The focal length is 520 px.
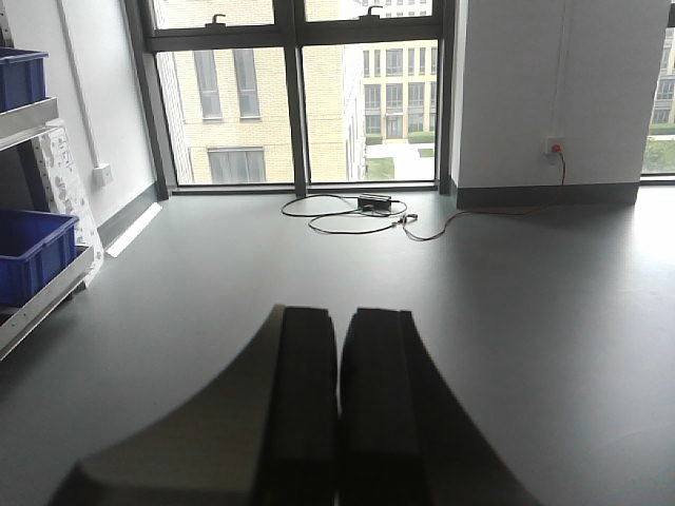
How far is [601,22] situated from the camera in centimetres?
249.3

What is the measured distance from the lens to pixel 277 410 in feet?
0.280

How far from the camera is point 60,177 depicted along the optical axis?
209.0cm

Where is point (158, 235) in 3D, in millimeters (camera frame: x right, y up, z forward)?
(-881, -37, 2717)

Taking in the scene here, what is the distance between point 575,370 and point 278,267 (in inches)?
46.64

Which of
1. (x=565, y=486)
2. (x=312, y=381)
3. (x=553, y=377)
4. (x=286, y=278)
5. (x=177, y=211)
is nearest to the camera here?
(x=312, y=381)

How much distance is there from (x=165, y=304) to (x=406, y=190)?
1.499 meters

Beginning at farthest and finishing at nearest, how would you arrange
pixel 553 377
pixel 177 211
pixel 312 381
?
pixel 177 211, pixel 553 377, pixel 312 381

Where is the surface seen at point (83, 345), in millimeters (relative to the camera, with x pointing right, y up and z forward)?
(-842, -404, 1806)

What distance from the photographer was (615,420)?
52.61 inches

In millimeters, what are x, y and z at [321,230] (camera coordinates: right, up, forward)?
(-33, -9, 2578)

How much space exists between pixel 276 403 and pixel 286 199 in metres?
2.949

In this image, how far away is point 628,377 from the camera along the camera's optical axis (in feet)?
4.873

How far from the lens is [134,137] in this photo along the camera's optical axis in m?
2.955

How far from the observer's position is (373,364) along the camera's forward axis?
0.095 m

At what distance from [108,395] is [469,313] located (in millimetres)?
1188

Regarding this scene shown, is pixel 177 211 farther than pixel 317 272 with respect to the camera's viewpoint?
Yes

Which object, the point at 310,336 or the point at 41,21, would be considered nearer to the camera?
the point at 310,336

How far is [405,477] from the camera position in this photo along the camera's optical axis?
7.4cm

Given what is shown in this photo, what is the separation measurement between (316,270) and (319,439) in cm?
209.0

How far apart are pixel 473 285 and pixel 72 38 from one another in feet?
6.667

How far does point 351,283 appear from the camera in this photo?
2051 millimetres

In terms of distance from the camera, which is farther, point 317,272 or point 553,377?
point 317,272
